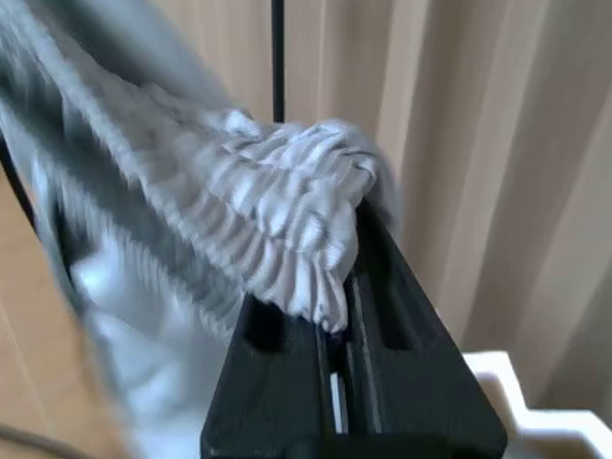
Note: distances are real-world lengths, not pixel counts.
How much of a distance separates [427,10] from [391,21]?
0.062 m

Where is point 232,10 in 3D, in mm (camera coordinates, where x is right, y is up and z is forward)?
(-161, 483, 1039)

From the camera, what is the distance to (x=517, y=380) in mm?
961

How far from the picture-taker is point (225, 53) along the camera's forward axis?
111.7cm

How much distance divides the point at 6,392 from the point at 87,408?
0.221 meters

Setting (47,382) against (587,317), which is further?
(47,382)

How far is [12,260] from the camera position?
1383mm

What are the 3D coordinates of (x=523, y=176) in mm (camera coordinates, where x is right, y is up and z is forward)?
(333, 81, 742)

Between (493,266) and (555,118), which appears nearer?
(555,118)

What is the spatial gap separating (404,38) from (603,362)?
25.14 inches

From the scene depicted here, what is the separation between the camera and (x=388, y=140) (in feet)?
2.971

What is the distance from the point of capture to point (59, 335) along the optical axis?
118.5 centimetres

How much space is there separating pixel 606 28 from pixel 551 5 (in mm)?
81

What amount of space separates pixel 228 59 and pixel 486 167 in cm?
66.0

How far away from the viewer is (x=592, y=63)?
0.586m

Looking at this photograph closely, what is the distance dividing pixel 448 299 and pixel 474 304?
7.3 cm

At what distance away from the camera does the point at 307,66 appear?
3.295ft

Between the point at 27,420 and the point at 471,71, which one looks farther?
the point at 27,420

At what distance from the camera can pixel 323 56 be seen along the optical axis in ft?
3.198

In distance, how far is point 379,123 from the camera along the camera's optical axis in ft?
2.927

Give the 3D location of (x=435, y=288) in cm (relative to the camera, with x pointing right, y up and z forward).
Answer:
(27.3, -12.4, 102.3)
